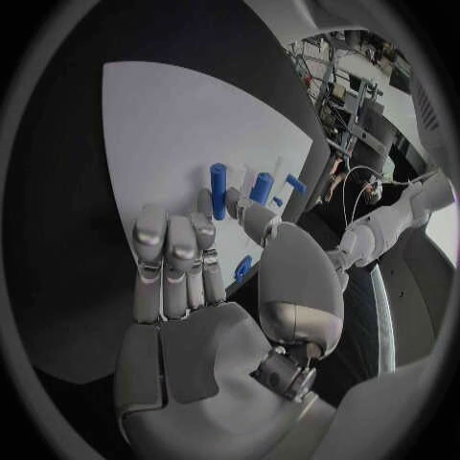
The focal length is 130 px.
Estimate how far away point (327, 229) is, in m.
2.06
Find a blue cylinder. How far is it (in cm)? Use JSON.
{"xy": [218, 172], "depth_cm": 10.7}
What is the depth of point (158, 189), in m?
0.10
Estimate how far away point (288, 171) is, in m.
0.24
